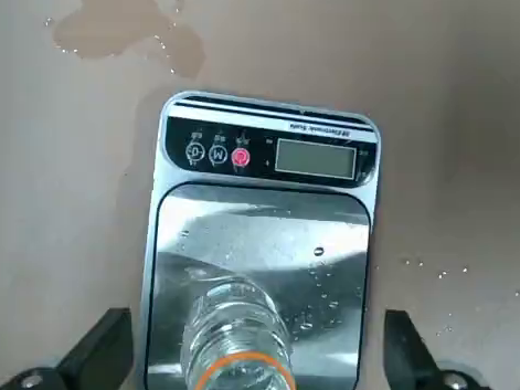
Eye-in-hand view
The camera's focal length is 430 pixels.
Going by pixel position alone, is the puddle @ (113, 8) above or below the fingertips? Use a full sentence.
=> In the picture, the puddle @ (113, 8) is above the fingertips.
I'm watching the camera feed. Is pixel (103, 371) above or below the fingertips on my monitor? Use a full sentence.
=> In the picture, pixel (103, 371) is below the fingertips.
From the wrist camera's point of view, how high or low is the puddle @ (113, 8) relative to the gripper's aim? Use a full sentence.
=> Relative to where the jaws point in the wrist view, the puddle @ (113, 8) is 14.6 centimeters up.
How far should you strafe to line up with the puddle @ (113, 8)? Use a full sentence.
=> The side-to-side move that centers the gripper on the puddle @ (113, 8) is 10.6 centimeters to the left.
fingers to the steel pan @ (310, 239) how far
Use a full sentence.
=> Measured at the fingertips, my distance to the steel pan @ (310, 239) is 12.0 centimeters.
